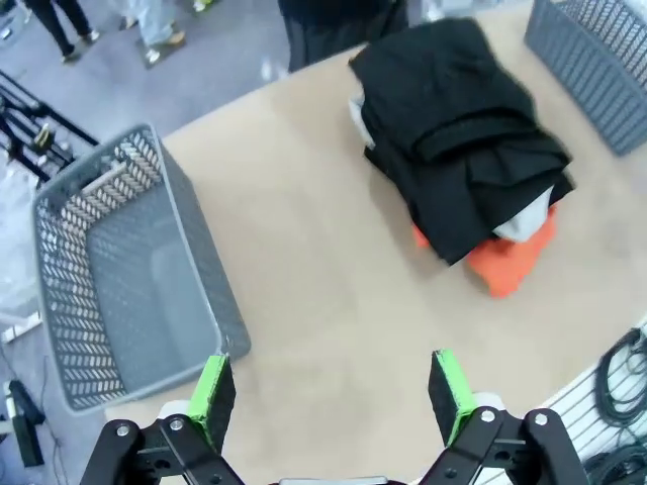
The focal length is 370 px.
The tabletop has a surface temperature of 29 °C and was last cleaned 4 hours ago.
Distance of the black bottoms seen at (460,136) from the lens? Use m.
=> 0.326 metres
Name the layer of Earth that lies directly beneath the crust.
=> the mantle
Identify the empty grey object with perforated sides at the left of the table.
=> a plastic basket
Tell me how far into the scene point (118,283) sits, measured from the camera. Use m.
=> 0.475 metres
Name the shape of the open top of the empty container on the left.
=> rectangular
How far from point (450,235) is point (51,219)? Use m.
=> 0.519 metres
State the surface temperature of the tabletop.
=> 29 °C
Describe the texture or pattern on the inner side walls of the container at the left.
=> rows of small slotted holes
